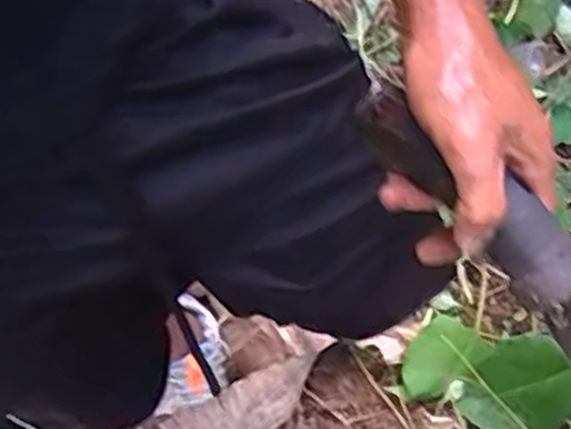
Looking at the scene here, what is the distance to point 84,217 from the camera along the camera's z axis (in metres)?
0.58

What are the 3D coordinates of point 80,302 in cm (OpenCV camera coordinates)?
(-15.0, 6.6, 63.3)

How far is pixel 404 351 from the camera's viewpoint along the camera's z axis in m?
1.27

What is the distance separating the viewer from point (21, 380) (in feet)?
2.22

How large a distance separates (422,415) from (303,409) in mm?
185

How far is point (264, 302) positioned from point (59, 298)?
212 mm

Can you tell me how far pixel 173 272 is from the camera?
2.113 ft

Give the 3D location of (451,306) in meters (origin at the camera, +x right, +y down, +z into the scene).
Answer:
(0.280, 0.155, 1.362)

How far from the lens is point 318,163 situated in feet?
2.32

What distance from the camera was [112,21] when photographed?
1.739 feet

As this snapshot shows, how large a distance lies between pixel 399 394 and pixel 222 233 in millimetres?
651

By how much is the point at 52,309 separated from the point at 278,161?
8.63 inches

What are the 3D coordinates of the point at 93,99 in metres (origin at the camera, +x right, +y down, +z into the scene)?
(-0.118, -0.071, 0.544)

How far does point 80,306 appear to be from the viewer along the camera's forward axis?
635mm

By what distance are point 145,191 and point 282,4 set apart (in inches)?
6.80

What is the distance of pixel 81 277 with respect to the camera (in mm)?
619

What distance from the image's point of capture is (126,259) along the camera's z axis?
621 mm

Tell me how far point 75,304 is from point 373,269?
0.804ft
